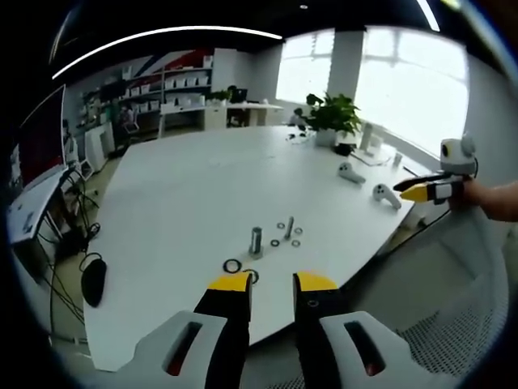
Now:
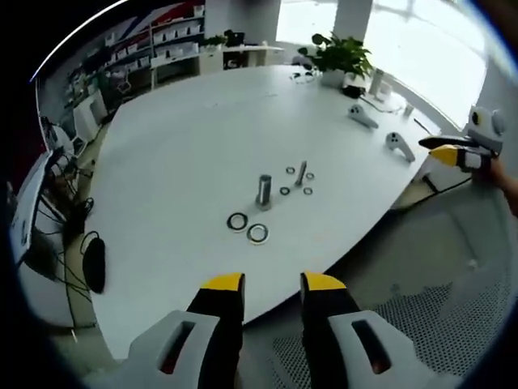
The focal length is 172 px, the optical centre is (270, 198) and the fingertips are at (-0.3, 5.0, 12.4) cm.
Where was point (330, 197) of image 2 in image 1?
[317, 248]
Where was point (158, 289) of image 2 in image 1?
[153, 313]
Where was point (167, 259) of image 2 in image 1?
[164, 290]
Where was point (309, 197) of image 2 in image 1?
[297, 248]
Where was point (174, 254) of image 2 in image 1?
[172, 287]
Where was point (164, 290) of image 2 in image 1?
[159, 315]
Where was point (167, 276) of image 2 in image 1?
[163, 304]
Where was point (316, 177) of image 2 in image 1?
[305, 231]
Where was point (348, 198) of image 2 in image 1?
[334, 249]
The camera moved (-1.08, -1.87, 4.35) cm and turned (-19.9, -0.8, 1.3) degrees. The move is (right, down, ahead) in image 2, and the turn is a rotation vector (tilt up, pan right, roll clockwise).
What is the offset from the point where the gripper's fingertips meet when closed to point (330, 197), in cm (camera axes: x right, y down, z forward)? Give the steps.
Same point in image 1: (317, 248)
Lens distortion: small
With the camera's turn undone = (317, 248) rotated by (19.9, 0.8, -1.3) degrees = (318, 186)
Parallax in x = 318 - 330 = -12 px
Pixels from centre = 318 - 270 = 48 px
Depth = (focal length × move right - pixels from centre × move ahead) / parallax = (172 × (-1.08) - 48 × 4.35) / (-12) = (-185.76 - 208.8) / (-12) = -394.56 / (-12) = 32.9 cm
Right of the camera ≈ 12.0 cm
Down from the camera ≈ -0.1 cm
Offset = (right, down, depth) - fingertips = (12.0, -0.1, 32.9) - (-0.3, 5.0, 12.4) = (12.3, -5.1, 20.5) cm
Between the fingers? no
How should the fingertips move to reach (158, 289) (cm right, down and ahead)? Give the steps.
Same point in image 1: (153, 313)
Lens distortion: too large to triangulate
Depth by eye ≈ 19.9 cm
Right of the camera ≈ -17.7 cm
Down from the camera ≈ 14.4 cm
Offset = (right, down, depth) - fingertips = (-17.7, 14.4, 19.9) - (-0.3, 5.0, 12.4) = (-17.4, 9.4, 7.5) cm
Between the fingers? no
